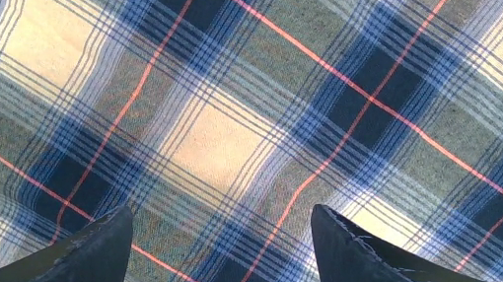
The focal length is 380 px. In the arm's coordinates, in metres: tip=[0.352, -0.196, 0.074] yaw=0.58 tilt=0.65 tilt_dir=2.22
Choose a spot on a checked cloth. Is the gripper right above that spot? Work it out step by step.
Checked cloth: at (218, 82)
Going straight down, the gripper lands at: (230, 178)
Offset right in the image ~ -0.005 m
Offset up in the image ~ 0.049 m
Image right, in the arm's axes = (cos(yaw), sin(yaw)) = (cos(0.58), sin(0.58)) = (0.836, 0.548)
Image up, in the arm's axes = (-sin(yaw), cos(yaw)) = (-0.548, 0.836)
Move = offset right * image right + offset up * image up = -0.005 * (0.836, 0.548) + 0.049 * (-0.548, 0.836) = (-0.031, 0.038) m
Goal = tip + move = (0.352, -0.196) + (-0.031, 0.038) = (0.321, -0.158) m
Distance to move = sqrt((-0.031)**2 + 0.038**2) = 0.049 m
Lined up (within 0.02 m)? 0.049 >= 0.02, so no
